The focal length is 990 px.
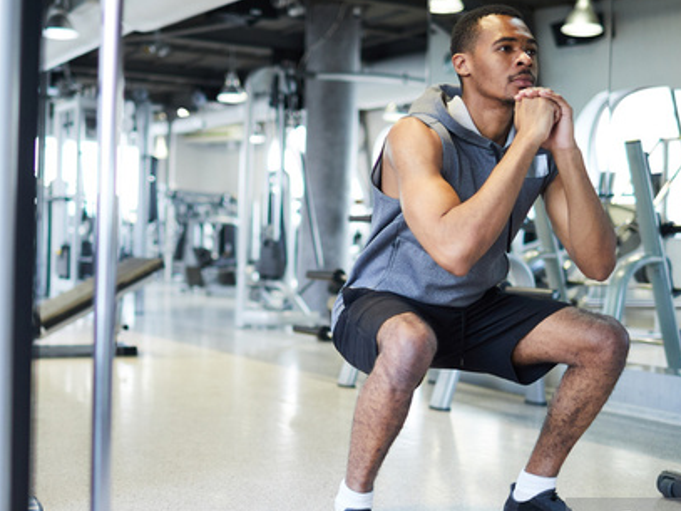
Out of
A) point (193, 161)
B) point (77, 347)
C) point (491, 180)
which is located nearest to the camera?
point (491, 180)

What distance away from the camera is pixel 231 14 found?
7.59m

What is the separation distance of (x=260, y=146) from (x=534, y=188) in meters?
18.0

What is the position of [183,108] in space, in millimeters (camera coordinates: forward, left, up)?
(15056, 2402, 2243)

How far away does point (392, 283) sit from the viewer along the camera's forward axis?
6.59 feet

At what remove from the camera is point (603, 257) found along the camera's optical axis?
205 cm

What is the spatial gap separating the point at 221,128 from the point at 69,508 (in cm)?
1632

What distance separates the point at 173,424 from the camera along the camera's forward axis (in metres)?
3.29

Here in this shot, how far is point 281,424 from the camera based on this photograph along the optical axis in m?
3.35

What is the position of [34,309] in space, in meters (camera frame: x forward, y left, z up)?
(0.93, 0.29, -0.05)

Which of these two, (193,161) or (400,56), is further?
(193,161)

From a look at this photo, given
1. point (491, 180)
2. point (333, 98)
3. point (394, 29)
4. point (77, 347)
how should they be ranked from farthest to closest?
point (394, 29) → point (333, 98) → point (77, 347) → point (491, 180)

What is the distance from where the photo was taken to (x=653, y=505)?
2396 millimetres

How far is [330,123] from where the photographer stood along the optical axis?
925 cm

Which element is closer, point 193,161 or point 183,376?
point 183,376

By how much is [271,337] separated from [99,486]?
19.3 ft

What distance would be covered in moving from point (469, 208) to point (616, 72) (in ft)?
9.71

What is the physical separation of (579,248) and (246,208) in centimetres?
525

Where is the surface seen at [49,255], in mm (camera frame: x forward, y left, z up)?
(8113, 2422, 1)

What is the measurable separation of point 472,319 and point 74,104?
8.20 metres

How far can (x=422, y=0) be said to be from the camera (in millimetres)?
9556

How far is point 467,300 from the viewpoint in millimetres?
2033

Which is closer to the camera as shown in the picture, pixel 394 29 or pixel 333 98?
pixel 333 98
